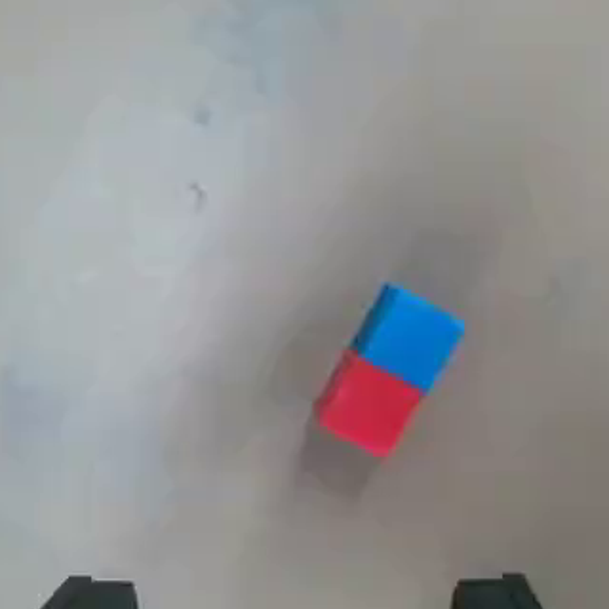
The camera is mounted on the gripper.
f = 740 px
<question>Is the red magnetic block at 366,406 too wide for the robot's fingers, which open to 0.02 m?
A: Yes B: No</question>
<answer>A</answer>
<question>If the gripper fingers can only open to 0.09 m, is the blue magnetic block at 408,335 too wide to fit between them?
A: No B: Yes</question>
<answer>A</answer>
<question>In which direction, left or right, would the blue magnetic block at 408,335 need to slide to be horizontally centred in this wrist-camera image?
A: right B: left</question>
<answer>B</answer>
